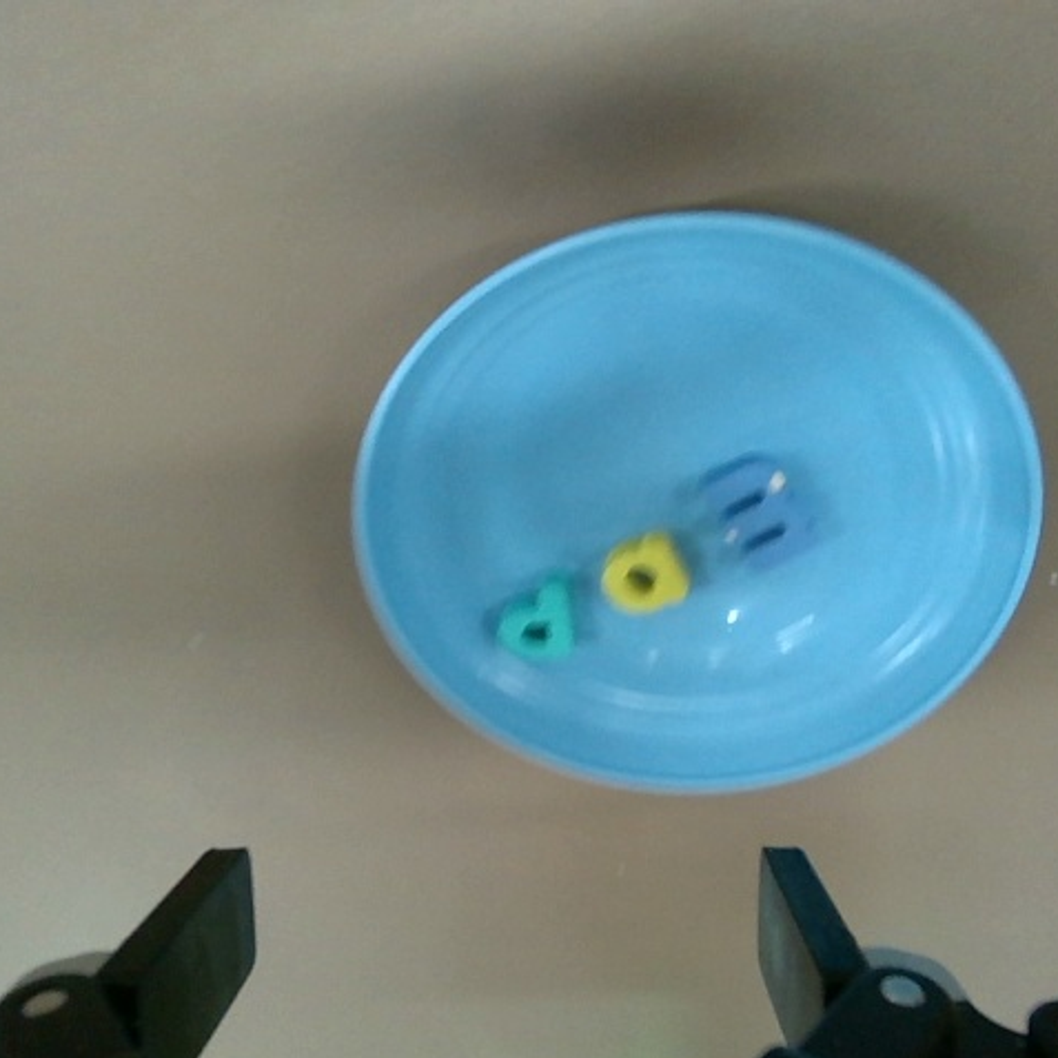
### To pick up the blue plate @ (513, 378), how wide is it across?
19.2 centimeters

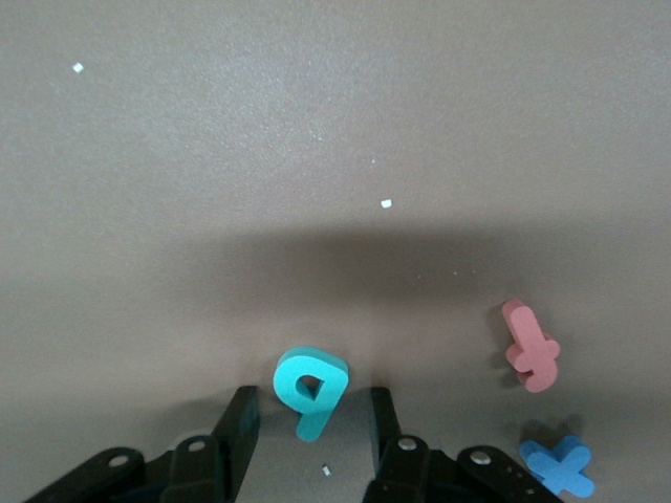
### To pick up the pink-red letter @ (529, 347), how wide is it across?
1.6 centimeters

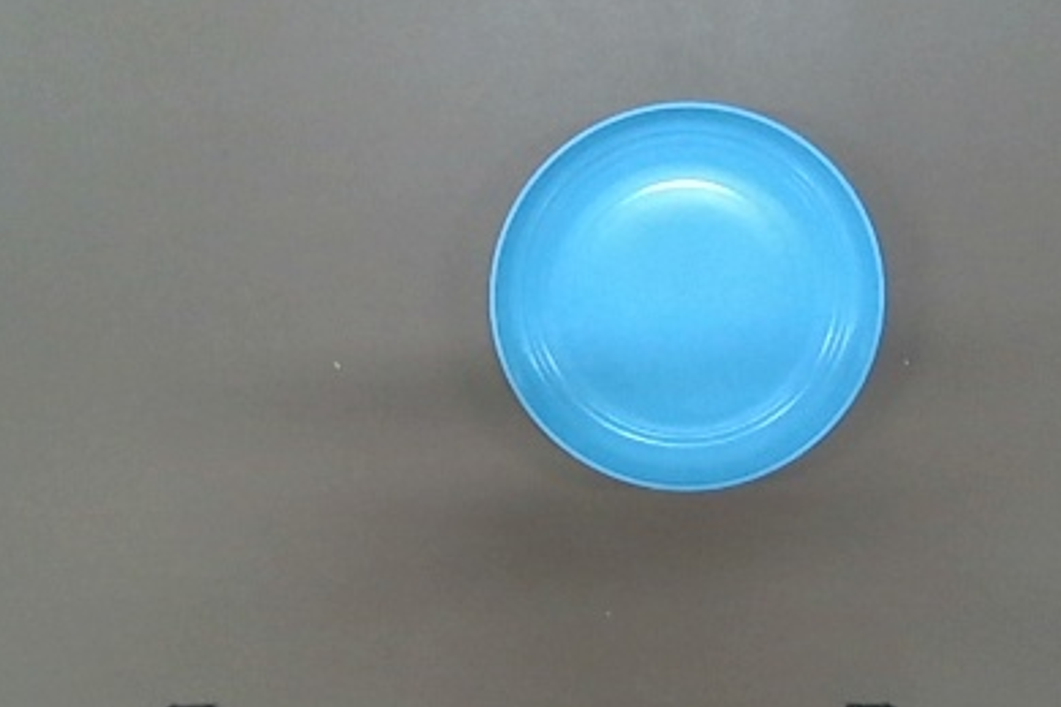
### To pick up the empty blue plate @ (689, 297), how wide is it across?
19.7 centimeters

